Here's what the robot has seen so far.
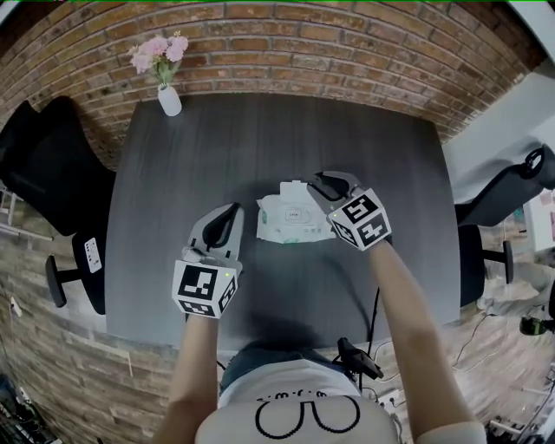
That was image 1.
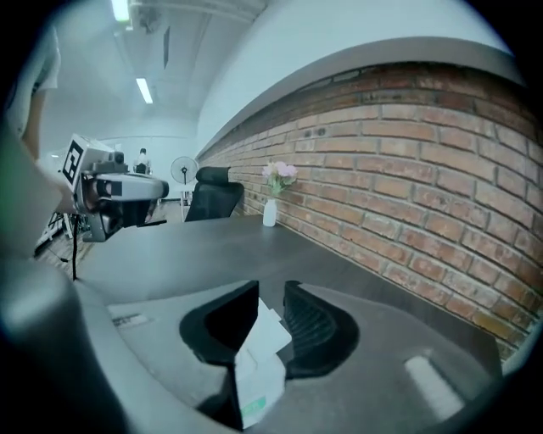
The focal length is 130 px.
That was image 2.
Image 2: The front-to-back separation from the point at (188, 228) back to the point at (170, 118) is 218.4 centimeters.
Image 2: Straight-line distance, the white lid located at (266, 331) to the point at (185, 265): 26.9 centimeters.
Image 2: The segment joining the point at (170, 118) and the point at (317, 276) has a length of 510.6 centimeters.
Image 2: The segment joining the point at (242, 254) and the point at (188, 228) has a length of 31.2 centimeters.
